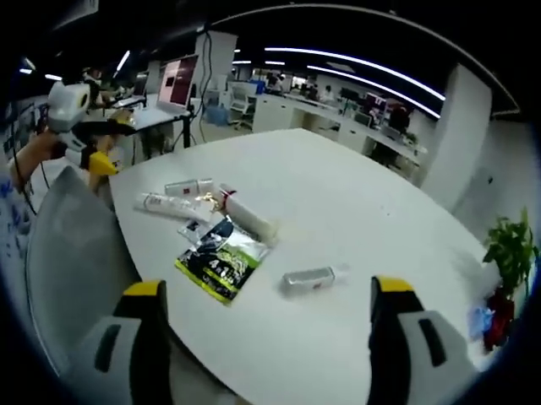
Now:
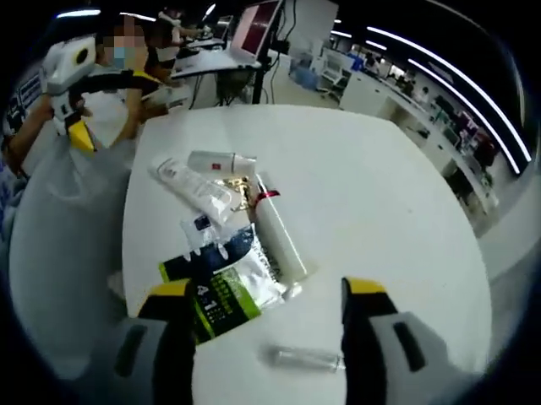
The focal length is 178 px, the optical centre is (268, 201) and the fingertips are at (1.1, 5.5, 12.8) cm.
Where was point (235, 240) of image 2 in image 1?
[220, 228]
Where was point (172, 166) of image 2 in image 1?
[156, 197]
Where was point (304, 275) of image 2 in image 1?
[274, 231]
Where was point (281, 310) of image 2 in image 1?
[273, 256]
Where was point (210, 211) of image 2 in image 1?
[196, 216]
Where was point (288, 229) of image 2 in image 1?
[251, 208]
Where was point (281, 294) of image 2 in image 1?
[267, 247]
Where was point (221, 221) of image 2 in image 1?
[207, 219]
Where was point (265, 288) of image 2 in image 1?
[255, 248]
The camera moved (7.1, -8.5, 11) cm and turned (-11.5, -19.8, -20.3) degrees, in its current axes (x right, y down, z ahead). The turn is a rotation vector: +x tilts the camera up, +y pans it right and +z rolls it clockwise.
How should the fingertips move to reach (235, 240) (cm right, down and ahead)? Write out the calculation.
Same point in image 1: (220, 228)
Lens distortion: small
Without the rotation = (220, 228) rotated by (11.5, 19.8, 20.3) degrees = (282, 185)
Disparity in y = 185 − 240 = -55 px
Pixels from centre = 185 − 201 = -16 px
Depth = (focal length × move down − pixels from centre × move ahead) / disparity = (178 × (-8.5) − (-16) × 11) / (-55) = (-1513 − (-176)) / (-55) = -1337 / (-55) = 24.3 cm
Right of the camera ≈ -4.7 cm
Down from the camera ≈ 5.4 cm
From the fingertips = (right, down, depth) − fingertips = (-4.7, 5.4, 24.3) − (1.1, 5.5, 12.8) = (-5.8, -0.1, 11.5) cm
Between the fingers? no
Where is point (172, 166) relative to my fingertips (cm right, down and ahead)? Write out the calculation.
Same point in image 1: (156, 197)
Lens distortion: too large to triangulate
Estimated depth ≈ 26.3 cm
Right of the camera ≈ -16.1 cm
Down from the camera ≈ -5.9 cm
From the fingertips = (right, down, depth) − fingertips = (-16.1, -5.9, 26.3) − (1.1, 5.5, 12.8) = (-17.2, -11.4, 13.5) cm
Between the fingers? no
